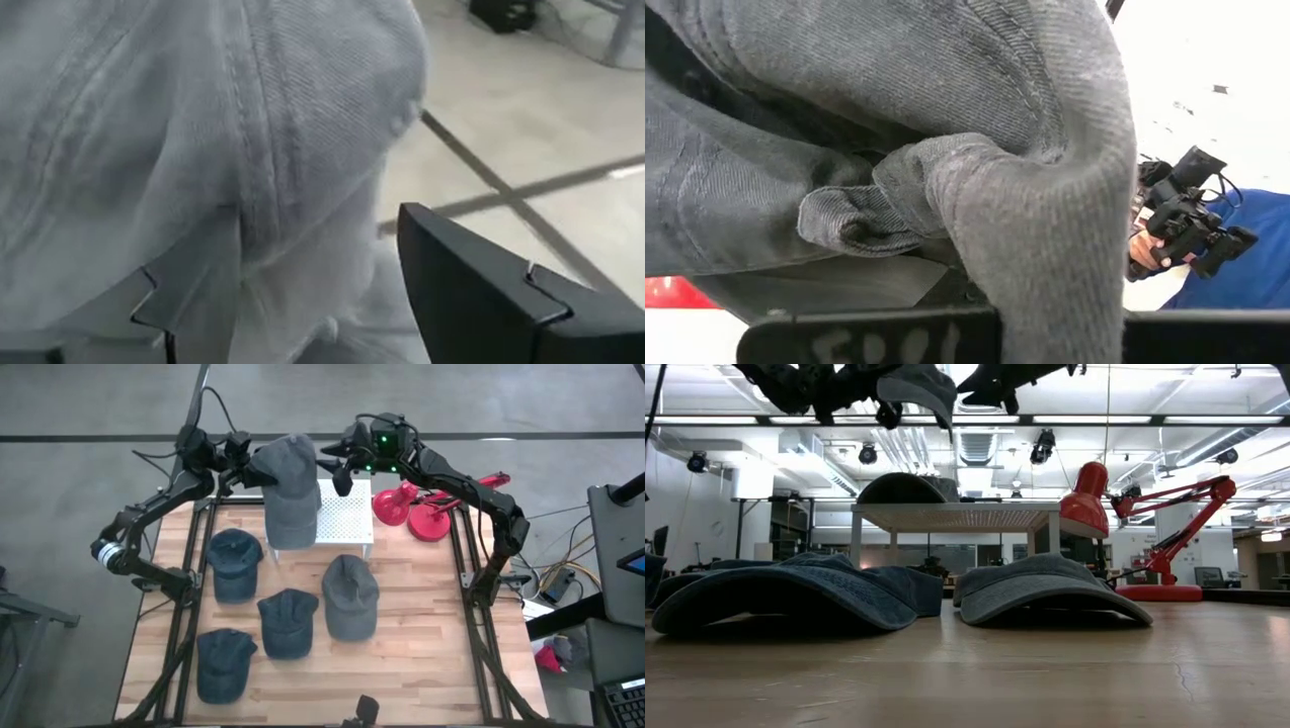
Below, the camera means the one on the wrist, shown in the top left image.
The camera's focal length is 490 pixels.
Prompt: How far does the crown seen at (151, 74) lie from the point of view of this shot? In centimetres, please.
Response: 11.0 centimetres

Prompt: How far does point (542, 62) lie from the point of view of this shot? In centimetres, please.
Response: 294.1 centimetres

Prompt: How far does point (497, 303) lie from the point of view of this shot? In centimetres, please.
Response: 7.1 centimetres

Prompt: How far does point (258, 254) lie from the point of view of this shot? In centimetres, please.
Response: 11.1 centimetres

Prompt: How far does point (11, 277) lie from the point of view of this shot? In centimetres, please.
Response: 12.4 centimetres

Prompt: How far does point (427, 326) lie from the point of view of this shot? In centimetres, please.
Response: 9.6 centimetres

